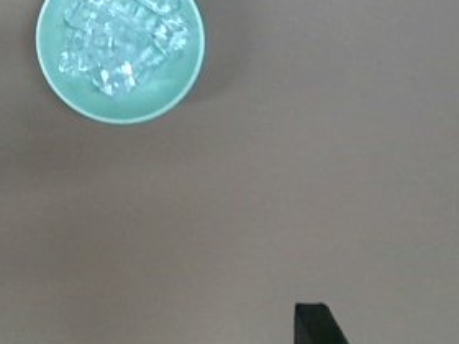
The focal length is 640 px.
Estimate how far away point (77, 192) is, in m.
0.594
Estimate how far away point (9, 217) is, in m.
0.605
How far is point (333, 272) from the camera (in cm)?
59.8
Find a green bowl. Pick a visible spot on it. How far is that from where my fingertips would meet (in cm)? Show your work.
Where the fingertips would meet: pixel (107, 316), depth ≈ 16.4 cm
Green bowl: pixel (169, 84), depth ≈ 52.0 cm
Forward = object depth − fingertip depth = 52.0 − 16.4 = 35.6 cm
Right of the fingertips ≈ 2.7 cm
Down from the fingertips ≈ -6.1 cm
Distance = √(forward² + right² + down²) = √(35.6² + 2.7² + (-6.1)²) = 36.2 cm
